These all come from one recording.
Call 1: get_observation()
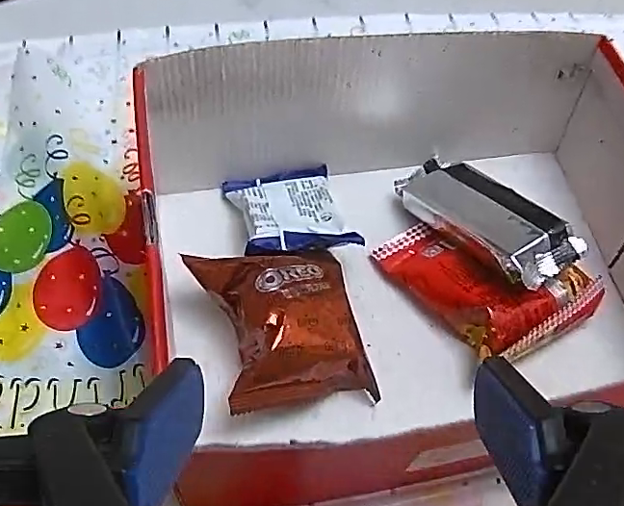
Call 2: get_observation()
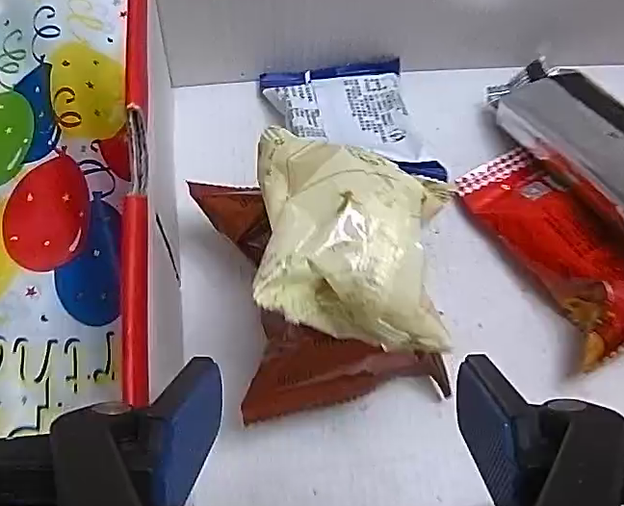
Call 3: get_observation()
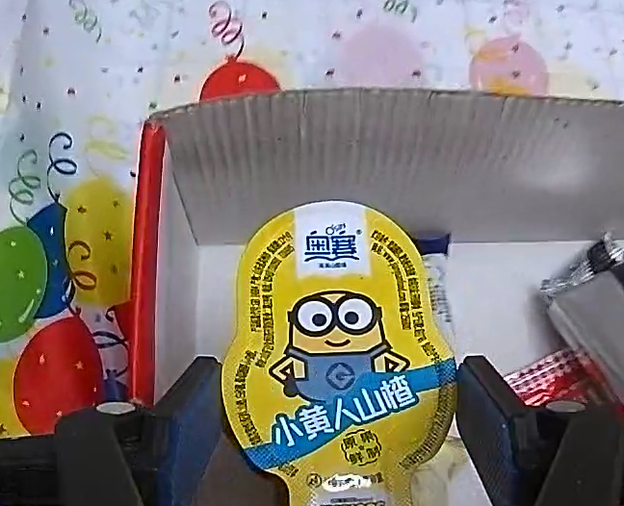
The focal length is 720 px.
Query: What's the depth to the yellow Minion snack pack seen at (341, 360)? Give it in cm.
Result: 15.7
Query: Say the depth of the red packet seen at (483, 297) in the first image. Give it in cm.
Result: 37.7
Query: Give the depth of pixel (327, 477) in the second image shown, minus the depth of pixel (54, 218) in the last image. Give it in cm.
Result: -4.5
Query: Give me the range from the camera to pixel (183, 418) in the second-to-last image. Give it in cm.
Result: 11.6
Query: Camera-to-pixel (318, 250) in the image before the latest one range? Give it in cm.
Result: 20.1
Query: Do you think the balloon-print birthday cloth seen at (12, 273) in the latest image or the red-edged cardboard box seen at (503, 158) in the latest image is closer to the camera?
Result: red-edged cardboard box
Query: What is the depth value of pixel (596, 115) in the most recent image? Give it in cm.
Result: 22.1
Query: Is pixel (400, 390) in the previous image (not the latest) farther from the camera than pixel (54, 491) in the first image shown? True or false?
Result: True.
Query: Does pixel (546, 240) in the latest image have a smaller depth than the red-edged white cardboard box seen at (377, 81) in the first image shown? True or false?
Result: True.
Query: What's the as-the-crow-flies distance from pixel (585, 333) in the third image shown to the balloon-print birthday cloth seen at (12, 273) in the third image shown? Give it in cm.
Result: 24.5
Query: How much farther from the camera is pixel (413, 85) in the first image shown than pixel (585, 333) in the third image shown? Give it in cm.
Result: 14.4
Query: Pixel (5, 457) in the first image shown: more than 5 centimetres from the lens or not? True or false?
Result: True.
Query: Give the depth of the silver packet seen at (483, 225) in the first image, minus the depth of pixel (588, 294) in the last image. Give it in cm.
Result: 10.8
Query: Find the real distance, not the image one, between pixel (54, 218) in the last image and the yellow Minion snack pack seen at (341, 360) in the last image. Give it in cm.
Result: 20.0
